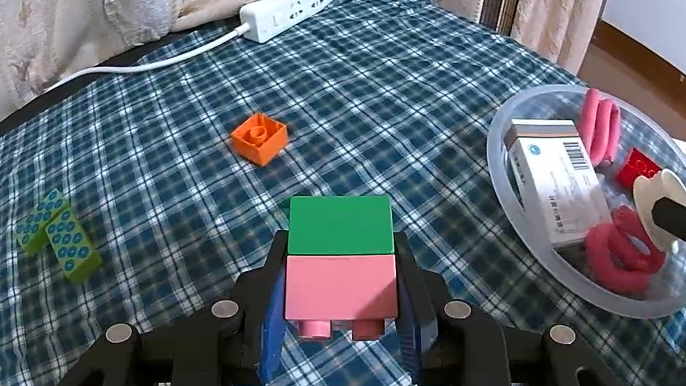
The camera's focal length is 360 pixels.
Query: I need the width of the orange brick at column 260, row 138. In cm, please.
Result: around 3.9 cm
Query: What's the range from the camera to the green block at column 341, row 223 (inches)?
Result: around 4.2 in
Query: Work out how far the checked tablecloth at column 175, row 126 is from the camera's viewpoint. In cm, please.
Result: around 30.9 cm
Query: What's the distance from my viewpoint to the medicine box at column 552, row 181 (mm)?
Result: around 213 mm
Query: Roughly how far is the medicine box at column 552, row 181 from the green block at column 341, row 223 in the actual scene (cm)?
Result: around 18.2 cm
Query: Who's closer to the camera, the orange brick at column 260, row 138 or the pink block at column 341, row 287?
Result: the pink block
